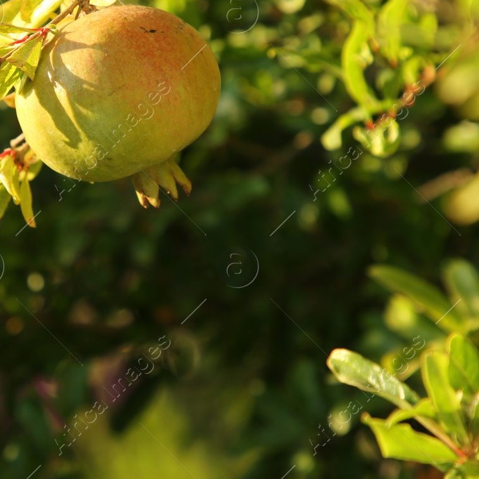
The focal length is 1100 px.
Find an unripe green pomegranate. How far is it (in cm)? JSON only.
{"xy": [121, 97], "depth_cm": 39.9}
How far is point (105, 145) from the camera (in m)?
0.407
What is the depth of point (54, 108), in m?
0.411
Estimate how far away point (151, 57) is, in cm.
40.5
